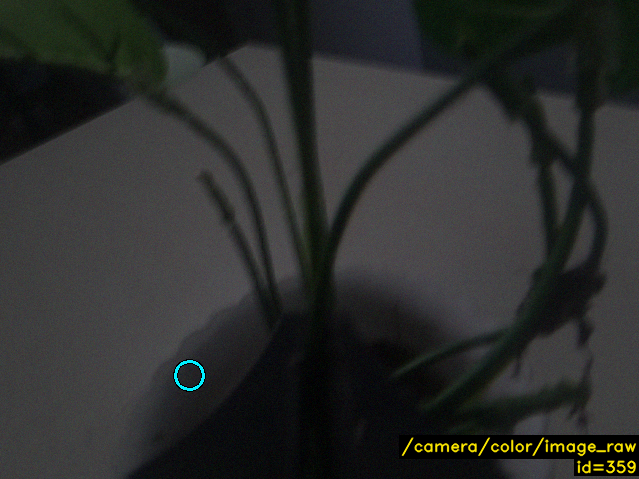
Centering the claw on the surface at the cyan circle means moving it four centimetres to the left and three centimetres down.
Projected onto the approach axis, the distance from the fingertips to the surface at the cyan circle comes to three centimetres.
